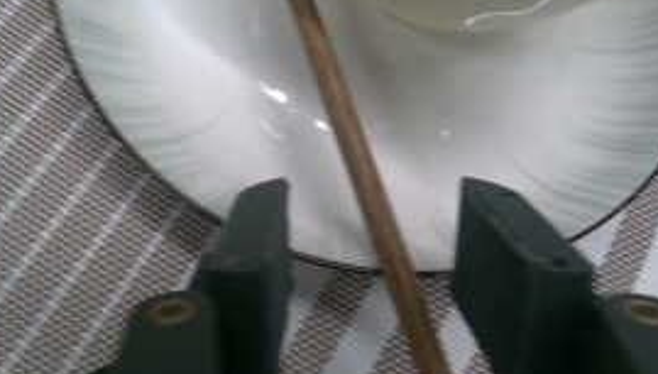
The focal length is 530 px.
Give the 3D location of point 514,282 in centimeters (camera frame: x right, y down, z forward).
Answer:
(2.8, 1.4, 7.9)

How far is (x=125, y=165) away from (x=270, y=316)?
91mm

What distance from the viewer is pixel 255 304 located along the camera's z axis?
2.94 inches

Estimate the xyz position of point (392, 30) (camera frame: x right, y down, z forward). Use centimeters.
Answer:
(1.9, -4.7, 16.1)

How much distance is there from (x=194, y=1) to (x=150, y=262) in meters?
0.076

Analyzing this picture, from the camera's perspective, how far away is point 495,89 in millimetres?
159

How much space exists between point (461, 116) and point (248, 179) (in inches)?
2.55

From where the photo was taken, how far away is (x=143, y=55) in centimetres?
14.3

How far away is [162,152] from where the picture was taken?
126 millimetres

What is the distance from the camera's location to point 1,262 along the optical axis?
139 mm

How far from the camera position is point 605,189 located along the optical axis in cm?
13.6

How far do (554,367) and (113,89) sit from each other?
11.0 centimetres

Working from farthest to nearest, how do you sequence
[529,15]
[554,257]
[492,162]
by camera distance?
1. [492,162]
2. [529,15]
3. [554,257]

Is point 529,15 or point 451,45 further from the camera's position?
point 451,45

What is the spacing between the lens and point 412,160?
0.151 meters

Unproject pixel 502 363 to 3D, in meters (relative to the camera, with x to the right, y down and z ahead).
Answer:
(0.027, 0.028, 0.083)

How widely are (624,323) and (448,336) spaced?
8.3cm

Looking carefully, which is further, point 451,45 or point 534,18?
point 451,45

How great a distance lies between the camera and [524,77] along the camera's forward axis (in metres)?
0.161

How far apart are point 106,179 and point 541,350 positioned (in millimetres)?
120

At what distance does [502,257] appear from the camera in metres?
0.083

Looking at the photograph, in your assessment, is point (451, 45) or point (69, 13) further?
point (451, 45)

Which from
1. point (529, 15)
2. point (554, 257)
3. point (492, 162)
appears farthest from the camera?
point (492, 162)
